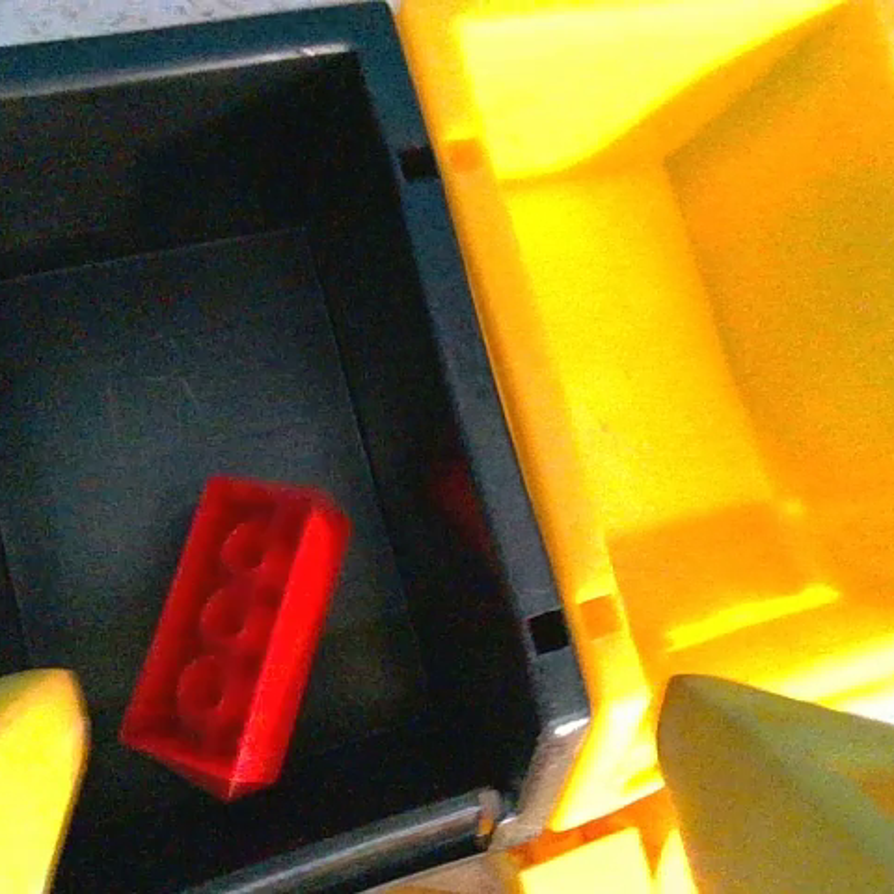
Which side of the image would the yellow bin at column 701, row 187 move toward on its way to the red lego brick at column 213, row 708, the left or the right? Left.
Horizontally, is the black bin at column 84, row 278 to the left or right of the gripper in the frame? Left.
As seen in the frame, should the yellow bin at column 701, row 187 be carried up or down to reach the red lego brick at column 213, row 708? Down.
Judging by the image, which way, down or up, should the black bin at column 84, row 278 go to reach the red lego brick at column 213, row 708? Down.
